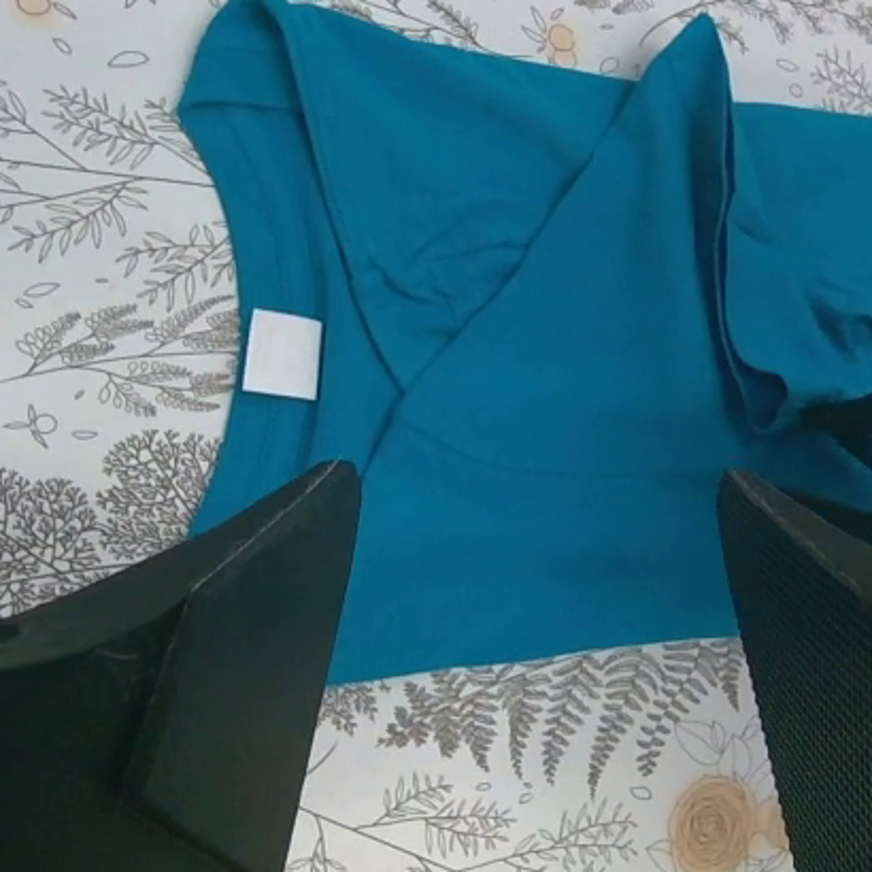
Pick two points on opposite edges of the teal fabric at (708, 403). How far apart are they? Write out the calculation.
Actual size ~ 23.2 cm
Opposite edges: (708, 22), (708, 634)
Size in the image = 634 - 22 = 612 px
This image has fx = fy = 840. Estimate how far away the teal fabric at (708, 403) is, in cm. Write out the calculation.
Distance = focal length * actual size / size in the image = 840 * 23.2 / 612 = 31.8 cm
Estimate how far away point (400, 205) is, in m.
0.281
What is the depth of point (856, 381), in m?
0.351
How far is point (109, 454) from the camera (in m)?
0.248
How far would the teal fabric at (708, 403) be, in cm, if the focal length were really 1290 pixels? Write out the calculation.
Distance = focal length * actual size / size in the image = 1290 * 23.2 / 612 = 48.9 cm
